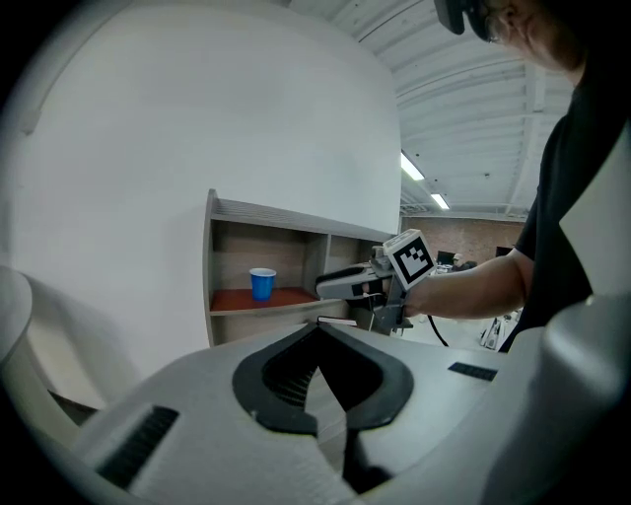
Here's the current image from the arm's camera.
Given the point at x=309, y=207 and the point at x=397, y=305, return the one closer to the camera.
The point at x=397, y=305, I think.
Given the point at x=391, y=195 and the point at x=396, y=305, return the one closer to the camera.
The point at x=396, y=305, I think.
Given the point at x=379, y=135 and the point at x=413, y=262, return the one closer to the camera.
The point at x=413, y=262, I think.
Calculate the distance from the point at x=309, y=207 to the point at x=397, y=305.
It's about 43.5 cm.
